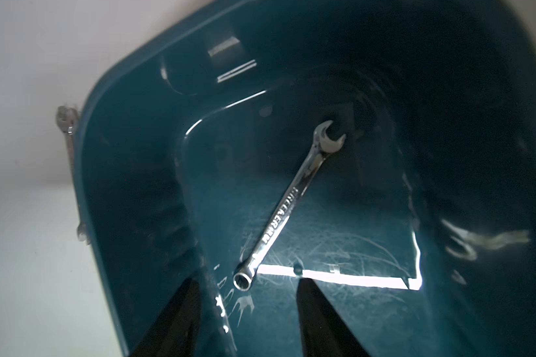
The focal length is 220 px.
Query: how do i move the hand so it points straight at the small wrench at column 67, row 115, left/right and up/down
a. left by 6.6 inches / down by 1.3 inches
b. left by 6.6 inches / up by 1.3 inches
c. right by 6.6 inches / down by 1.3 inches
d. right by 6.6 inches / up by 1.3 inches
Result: b
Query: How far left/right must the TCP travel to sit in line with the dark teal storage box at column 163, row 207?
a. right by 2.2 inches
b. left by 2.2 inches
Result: b
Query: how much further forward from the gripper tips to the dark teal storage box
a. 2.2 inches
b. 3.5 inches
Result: a
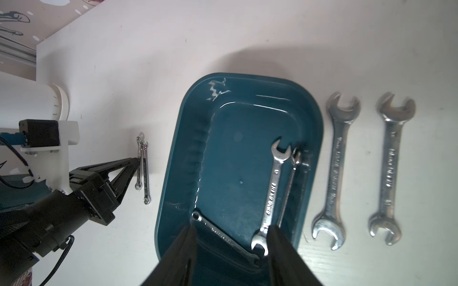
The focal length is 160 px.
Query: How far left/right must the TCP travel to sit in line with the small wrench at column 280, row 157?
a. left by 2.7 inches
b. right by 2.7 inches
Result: b
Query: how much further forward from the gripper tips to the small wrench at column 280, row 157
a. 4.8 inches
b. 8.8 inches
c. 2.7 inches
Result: a
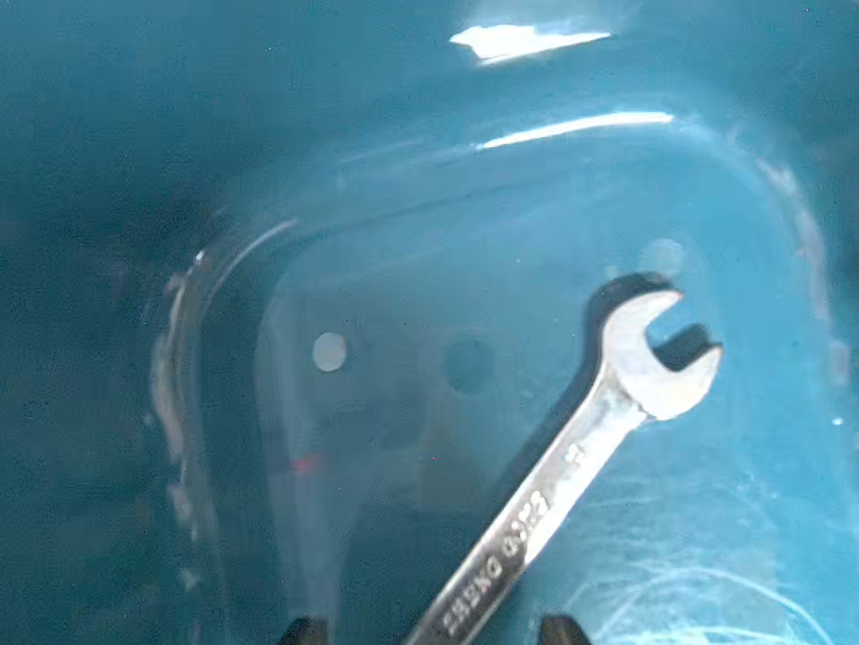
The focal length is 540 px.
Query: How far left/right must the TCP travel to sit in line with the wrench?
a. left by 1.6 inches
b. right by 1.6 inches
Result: b
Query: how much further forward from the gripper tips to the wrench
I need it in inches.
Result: 1.1 inches
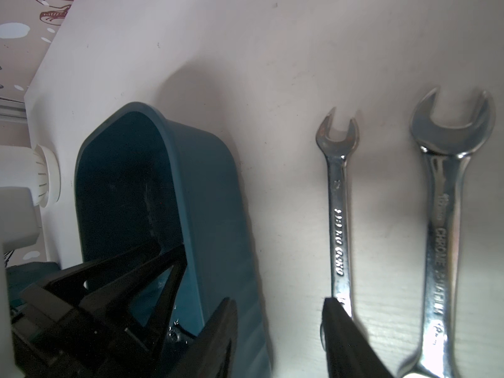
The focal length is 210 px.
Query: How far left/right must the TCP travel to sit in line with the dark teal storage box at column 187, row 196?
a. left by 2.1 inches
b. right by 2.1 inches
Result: a
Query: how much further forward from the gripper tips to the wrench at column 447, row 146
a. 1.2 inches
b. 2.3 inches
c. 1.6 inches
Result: c
